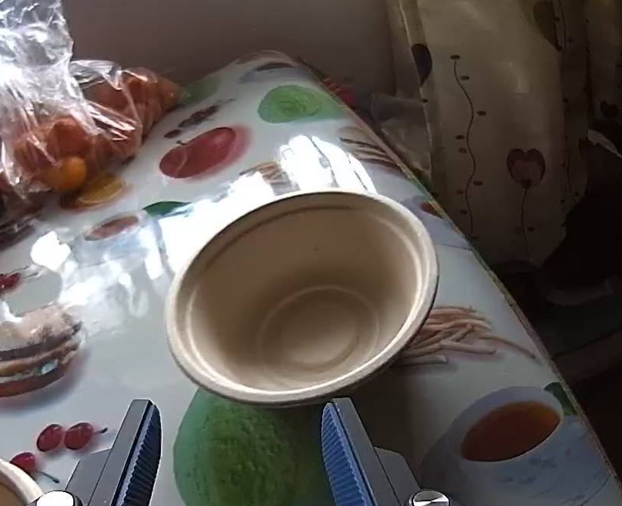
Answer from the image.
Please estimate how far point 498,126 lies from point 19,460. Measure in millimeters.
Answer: 490 millimeters.
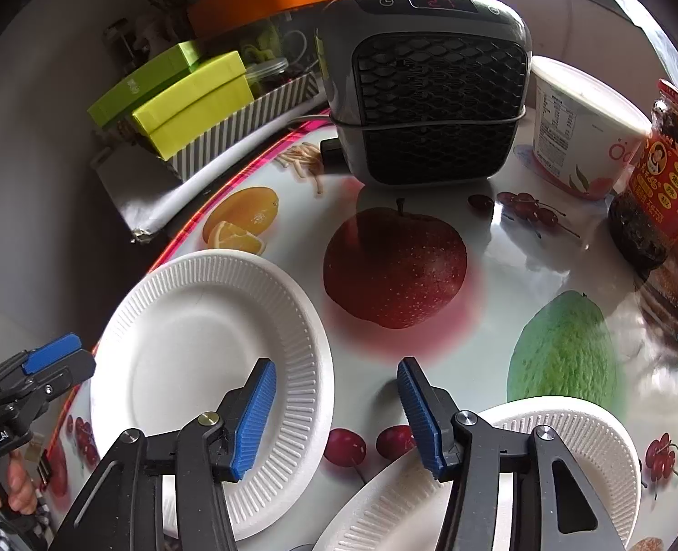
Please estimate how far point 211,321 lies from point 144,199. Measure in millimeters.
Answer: 243 millimeters.
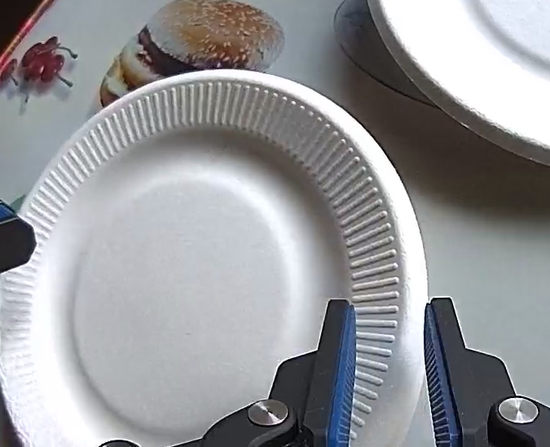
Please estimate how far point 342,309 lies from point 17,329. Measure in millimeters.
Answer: 140 millimeters.
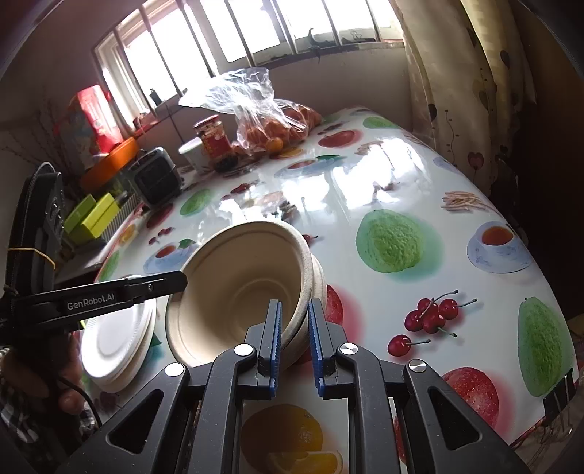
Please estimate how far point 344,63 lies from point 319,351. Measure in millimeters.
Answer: 753 millimeters.
